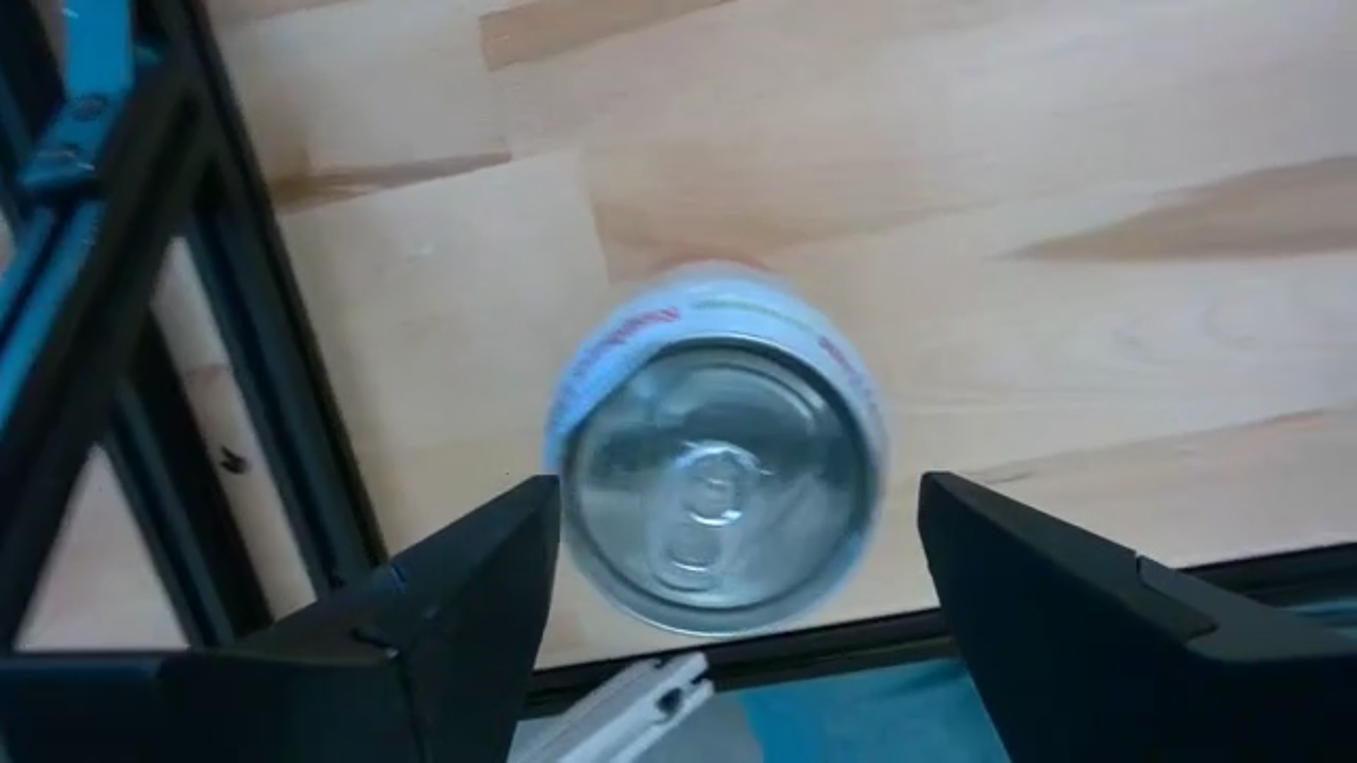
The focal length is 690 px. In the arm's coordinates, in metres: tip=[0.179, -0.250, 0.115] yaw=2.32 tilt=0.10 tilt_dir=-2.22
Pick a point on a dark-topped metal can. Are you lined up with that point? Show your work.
Dark-topped metal can: pixel (717, 431)
Going straight down, the gripper lands at: (746, 504)
Gap right in the picture: about -0.005 m
Gap up in the picture: about 0.012 m
Picture right, in the arm's axes = (cos(yaw), sin(yaw)) = (cos(2.32), sin(2.32)) = (-0.681, 0.732)
Picture up, in the arm's axes = (-sin(yaw), cos(yaw)) = (-0.732, -0.681)
Move = gap right * picture right + gap up * picture up = -0.005 * (-0.681, 0.732) + 0.012 * (-0.732, -0.681) = (-0.005, -0.012) m
New position = tip + move = (0.179, -0.250) + (-0.005, -0.012) = (0.174, -0.262) m
Distance to move = sqrt((-0.005)^2 + (-0.012)^2) = 0.013 m
Lined up (within 0.02 m)? 0.013 < 0.02, so yes
